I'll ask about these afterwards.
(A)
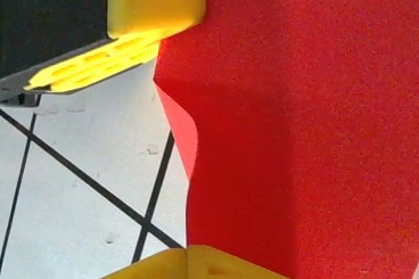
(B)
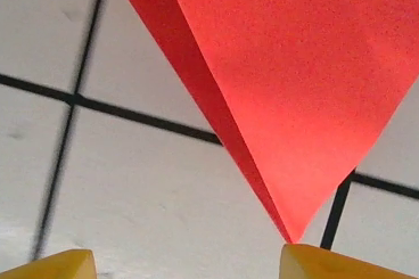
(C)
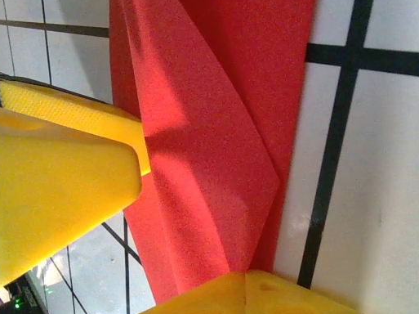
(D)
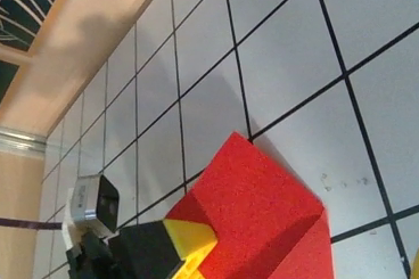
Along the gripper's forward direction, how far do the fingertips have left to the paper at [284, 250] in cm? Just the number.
15.5
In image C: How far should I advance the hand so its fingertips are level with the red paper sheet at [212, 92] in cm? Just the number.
2.2
